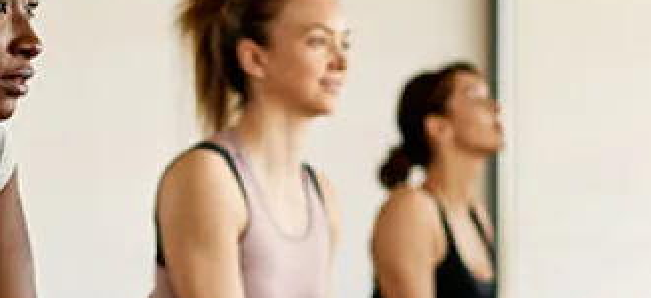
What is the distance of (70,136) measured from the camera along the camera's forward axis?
675 cm

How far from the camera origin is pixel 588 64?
7125mm

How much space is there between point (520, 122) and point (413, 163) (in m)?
3.34

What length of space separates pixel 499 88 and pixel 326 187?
428 centimetres

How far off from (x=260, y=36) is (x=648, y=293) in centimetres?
413

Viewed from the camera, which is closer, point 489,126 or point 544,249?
point 489,126

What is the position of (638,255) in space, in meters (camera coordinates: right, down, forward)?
(1.06, 0.36, 6.99)

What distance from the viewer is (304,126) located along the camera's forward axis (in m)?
3.07

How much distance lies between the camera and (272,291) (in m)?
2.94

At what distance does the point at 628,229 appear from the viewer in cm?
703

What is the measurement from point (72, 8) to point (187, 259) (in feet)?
13.1

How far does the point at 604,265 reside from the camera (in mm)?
7076

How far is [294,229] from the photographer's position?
9.92 feet

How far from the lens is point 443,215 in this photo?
379cm

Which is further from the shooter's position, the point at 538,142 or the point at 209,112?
the point at 538,142

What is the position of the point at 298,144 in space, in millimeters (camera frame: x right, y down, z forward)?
(-41, -8, 3073)

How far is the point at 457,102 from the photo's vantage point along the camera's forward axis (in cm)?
394

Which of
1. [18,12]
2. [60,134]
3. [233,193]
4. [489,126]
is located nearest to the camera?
[18,12]

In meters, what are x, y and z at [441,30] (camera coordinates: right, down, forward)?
(0.42, -0.43, 7.44)

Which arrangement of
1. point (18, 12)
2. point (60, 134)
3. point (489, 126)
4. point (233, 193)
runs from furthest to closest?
point (60, 134)
point (489, 126)
point (233, 193)
point (18, 12)

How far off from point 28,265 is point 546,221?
5.49 m

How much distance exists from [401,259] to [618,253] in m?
3.50
